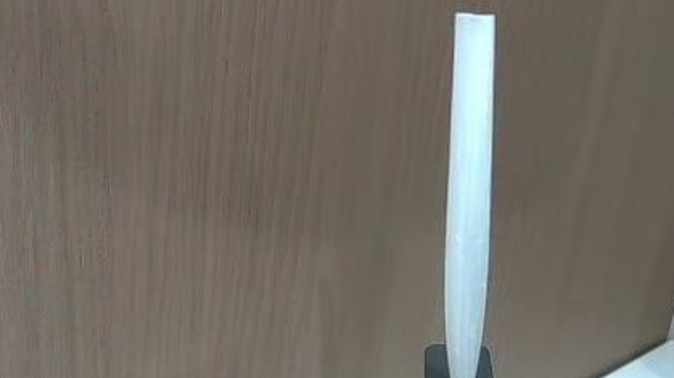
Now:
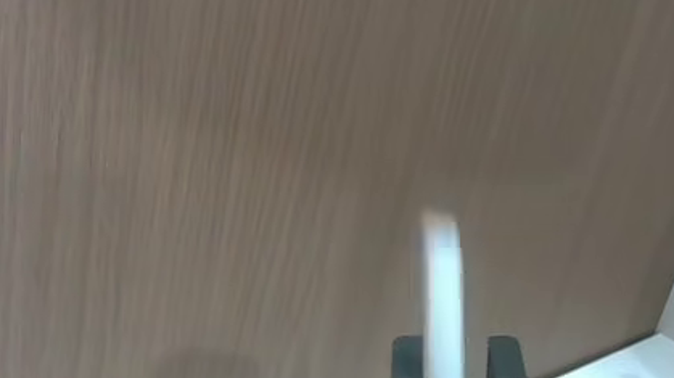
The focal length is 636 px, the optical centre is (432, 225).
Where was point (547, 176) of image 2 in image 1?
[529, 205]
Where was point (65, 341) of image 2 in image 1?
out of view
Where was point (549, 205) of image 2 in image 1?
[535, 232]
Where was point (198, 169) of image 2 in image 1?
[171, 249]
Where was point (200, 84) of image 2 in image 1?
[163, 172]
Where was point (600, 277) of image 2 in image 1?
[600, 293]
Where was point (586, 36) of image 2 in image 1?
[550, 67]
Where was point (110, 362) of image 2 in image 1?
out of view
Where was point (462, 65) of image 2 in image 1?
[425, 114]
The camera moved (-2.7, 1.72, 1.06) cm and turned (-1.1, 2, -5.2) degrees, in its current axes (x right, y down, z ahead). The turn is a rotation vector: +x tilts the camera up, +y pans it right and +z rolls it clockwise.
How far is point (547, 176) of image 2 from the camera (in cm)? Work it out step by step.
Same point in image 1: (529, 205)
Lens distortion: small
With the camera's turn undone = (529, 205) rotated by (1.1, -2, 5.2) degrees = (508, 201)
Parallax in x = 508 - 547 = -39 px
Pixels from centre = 508 - 432 = 76 px
Depth = (focal length · move right - pixels from centre · move ahead) / parallax = (636 · (-2.7) - 76 · 1.06) / (-39) = (-1717.2 - 80.56) / (-39) = -1797.76 / (-39) = 46.1 cm
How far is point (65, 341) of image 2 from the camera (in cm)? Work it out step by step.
Same point in image 1: out of view, so can't triangulate
Depth by eye ≈ 24.7 cm
